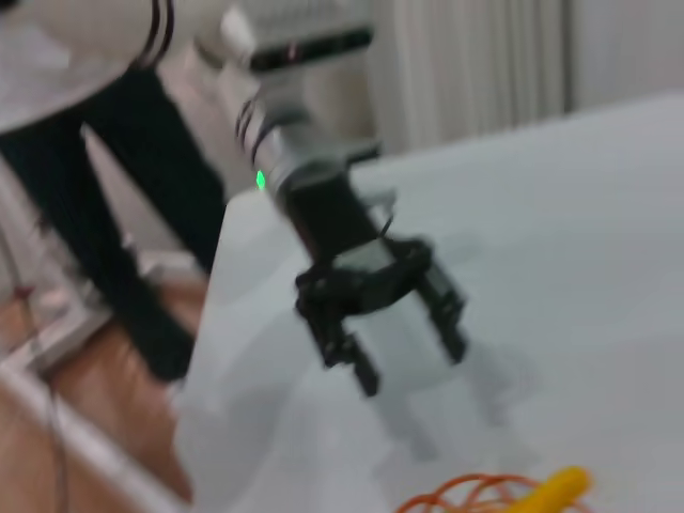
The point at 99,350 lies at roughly 1845 millimeters from the camera.
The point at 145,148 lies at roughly 1233 millimeters from the camera.
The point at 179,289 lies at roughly 2091 millimeters from the camera.
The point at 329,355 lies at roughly 348 millimeters from the camera.
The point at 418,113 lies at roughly 1783 millimeters from the camera.
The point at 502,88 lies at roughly 1733 millimeters from the camera.
